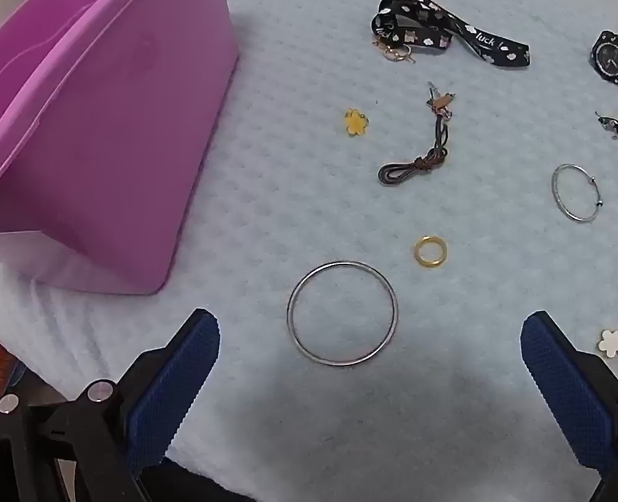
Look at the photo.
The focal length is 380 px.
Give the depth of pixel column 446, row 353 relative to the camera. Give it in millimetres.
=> 218 mm
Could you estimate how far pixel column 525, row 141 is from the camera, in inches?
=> 10.5 in
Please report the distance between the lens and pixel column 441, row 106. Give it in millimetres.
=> 297 mm
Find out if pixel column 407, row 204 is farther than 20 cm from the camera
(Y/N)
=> Y
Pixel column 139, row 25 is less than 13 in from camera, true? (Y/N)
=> Y
